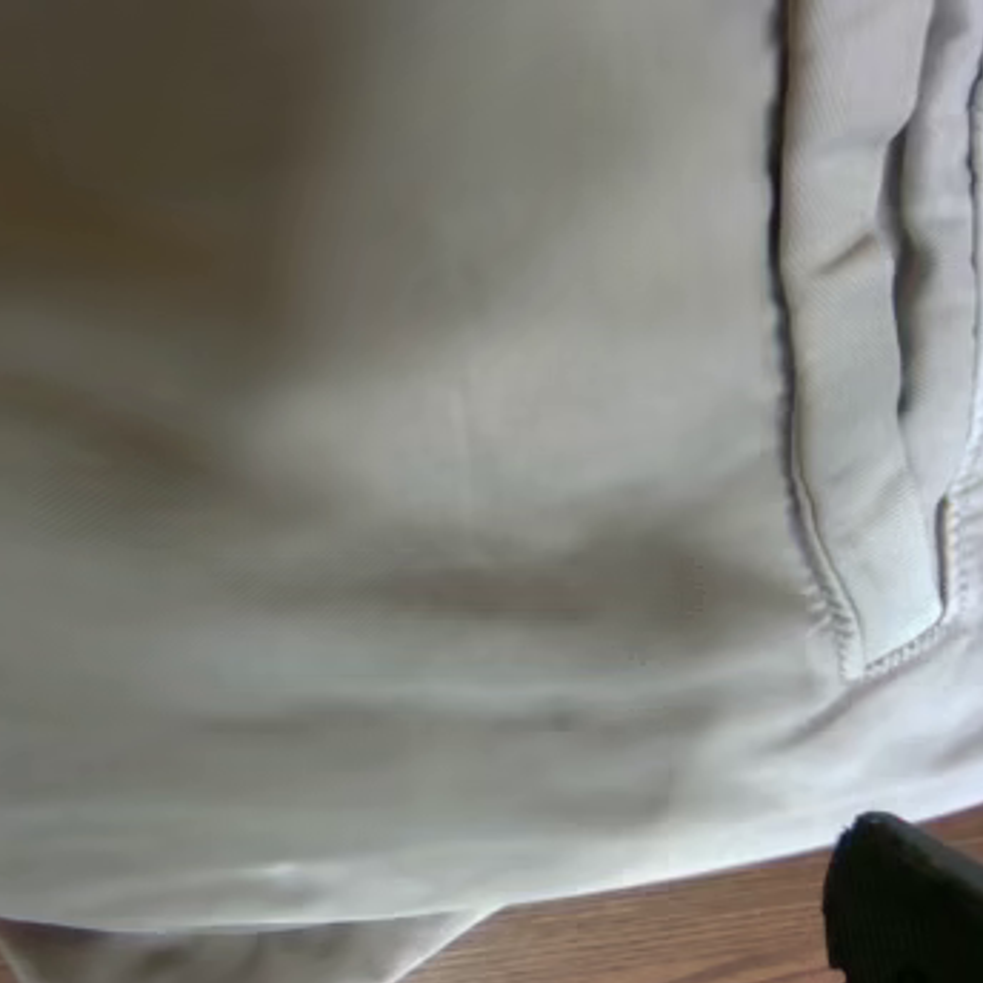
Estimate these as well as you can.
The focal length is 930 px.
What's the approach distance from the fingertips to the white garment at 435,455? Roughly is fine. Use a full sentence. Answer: Along the tool axis, the white garment at 435,455 sits beyond the tool tip by 7 centimeters.
